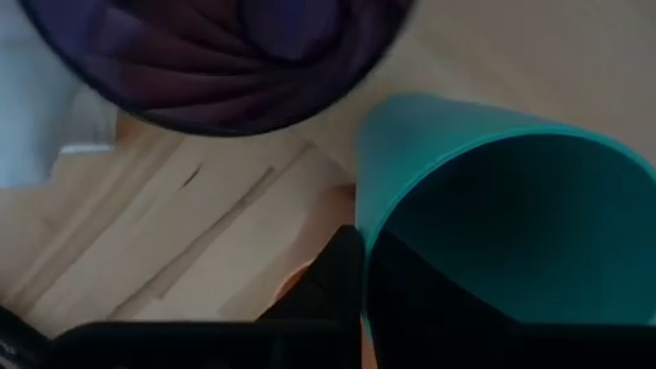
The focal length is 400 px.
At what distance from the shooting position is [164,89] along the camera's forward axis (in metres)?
0.100

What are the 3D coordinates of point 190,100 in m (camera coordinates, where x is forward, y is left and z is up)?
(0.101, 0.035, 0.021)

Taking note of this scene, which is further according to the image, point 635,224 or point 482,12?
point 482,12

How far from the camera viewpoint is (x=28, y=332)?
346 mm

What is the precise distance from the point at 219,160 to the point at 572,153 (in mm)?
245

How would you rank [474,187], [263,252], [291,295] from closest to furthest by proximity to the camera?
[291,295] → [474,187] → [263,252]

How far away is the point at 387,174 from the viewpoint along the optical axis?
4.48 inches

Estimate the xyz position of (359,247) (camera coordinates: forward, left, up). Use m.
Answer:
(0.090, -0.007, -0.014)

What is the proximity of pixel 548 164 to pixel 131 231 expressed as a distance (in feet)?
1.008

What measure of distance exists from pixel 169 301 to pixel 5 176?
227mm

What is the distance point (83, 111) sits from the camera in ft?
0.831

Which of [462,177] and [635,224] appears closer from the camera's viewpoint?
[635,224]

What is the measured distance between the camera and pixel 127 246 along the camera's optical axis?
1.080 ft

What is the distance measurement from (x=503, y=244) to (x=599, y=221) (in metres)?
0.041

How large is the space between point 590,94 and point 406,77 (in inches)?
4.58

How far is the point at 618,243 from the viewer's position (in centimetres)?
11.5

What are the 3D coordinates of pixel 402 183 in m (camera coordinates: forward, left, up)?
(0.095, -0.018, 0.000)

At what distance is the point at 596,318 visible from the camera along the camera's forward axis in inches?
4.54

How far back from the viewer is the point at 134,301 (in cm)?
34.4

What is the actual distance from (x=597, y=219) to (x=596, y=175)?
0.015m

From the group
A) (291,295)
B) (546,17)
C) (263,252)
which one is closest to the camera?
(291,295)

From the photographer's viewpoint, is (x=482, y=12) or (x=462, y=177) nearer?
(x=462, y=177)

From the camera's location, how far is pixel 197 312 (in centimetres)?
34.6
